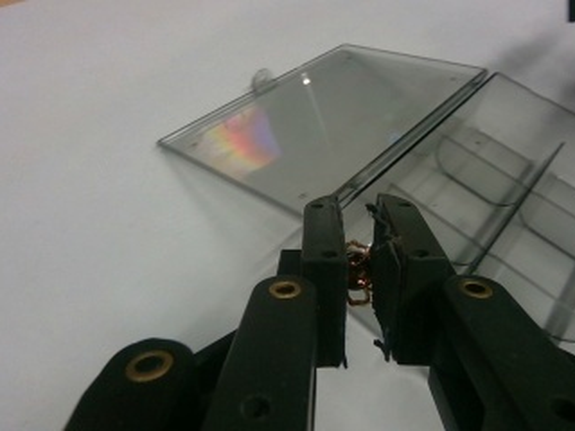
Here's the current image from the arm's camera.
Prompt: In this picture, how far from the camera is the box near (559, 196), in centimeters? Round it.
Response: 24 cm

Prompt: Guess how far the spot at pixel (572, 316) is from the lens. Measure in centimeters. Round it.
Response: 18 cm

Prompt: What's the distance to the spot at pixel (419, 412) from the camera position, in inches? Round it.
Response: 6 in

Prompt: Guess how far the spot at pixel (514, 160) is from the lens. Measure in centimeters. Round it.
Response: 26 cm

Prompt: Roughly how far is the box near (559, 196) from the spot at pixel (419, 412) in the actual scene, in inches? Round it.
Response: 7 in

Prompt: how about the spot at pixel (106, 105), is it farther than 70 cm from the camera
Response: no

